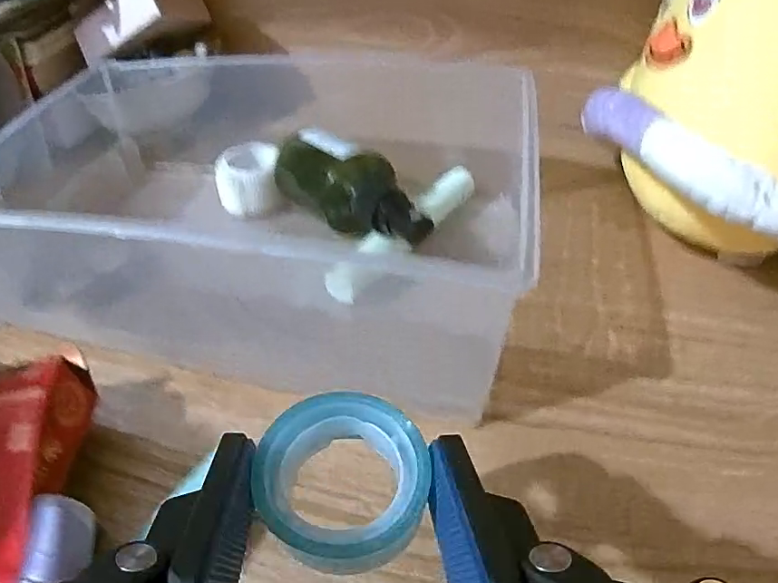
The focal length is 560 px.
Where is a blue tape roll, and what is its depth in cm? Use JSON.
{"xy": [314, 422], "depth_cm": 12.4}
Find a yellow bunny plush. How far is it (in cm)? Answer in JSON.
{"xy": [747, 99], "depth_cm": 17.3}
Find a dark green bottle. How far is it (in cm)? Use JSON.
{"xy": [349, 185], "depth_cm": 24.7}
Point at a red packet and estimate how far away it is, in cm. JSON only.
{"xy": [22, 426], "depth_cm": 16.5}
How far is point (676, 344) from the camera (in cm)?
21.2
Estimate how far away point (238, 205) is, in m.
0.287
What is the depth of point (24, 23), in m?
0.298
